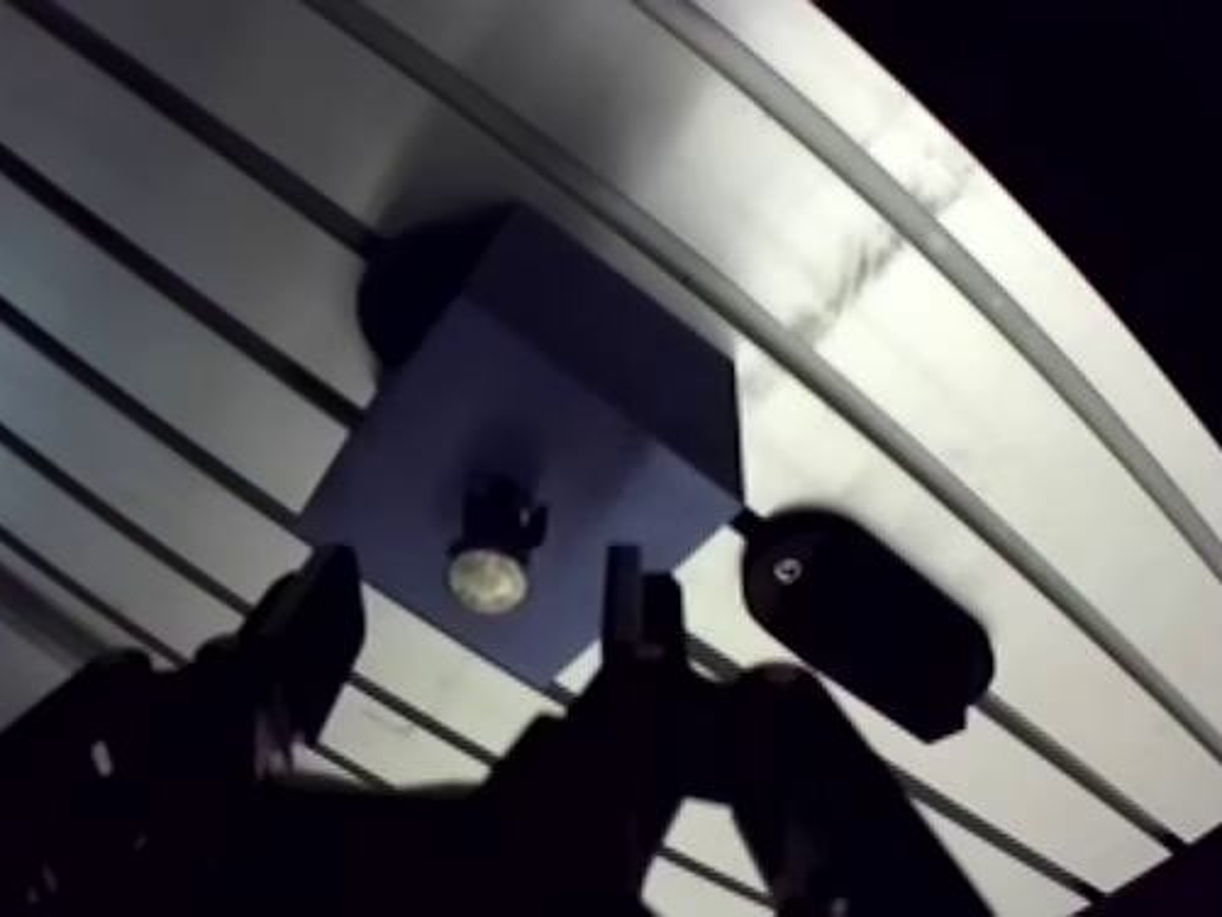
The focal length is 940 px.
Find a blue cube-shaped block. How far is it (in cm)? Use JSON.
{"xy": [557, 388], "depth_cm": 18.6}
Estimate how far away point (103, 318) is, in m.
0.258
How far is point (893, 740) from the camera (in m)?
0.336
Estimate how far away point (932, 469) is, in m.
0.279
